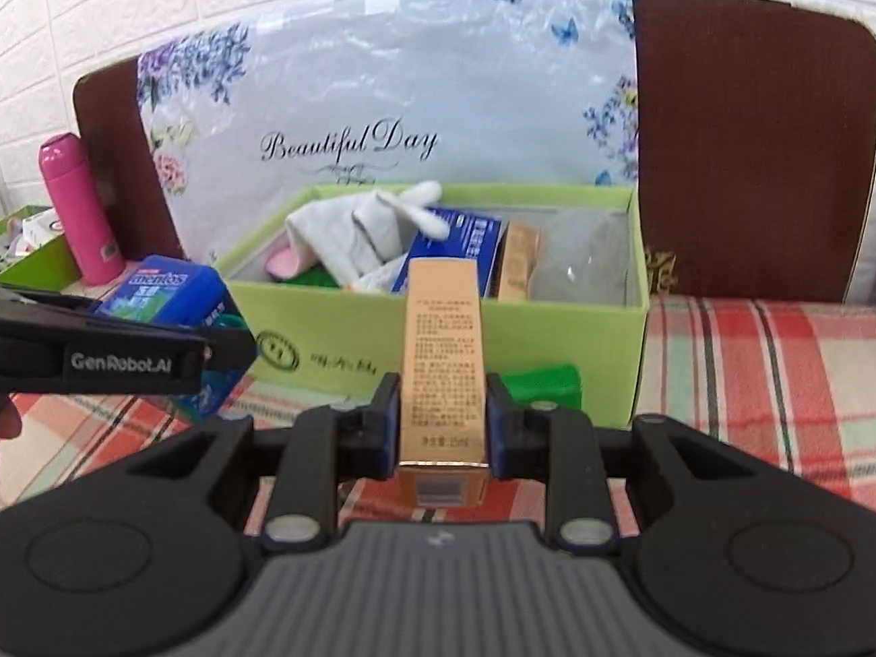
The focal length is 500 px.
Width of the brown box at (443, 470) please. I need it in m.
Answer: The physical width of the brown box at (443, 470) comes out to 0.022 m.
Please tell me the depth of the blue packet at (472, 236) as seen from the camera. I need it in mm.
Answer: The depth of the blue packet at (472, 236) is 350 mm.
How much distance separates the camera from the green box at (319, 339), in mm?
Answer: The camera is separated from the green box at (319, 339) by 302 mm.
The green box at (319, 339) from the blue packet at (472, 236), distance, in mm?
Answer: The segment joining the green box at (319, 339) and the blue packet at (472, 236) has a length of 127 mm.
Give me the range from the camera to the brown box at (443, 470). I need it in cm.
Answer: In camera coordinates, the brown box at (443, 470) has a depth of 11.2 cm.
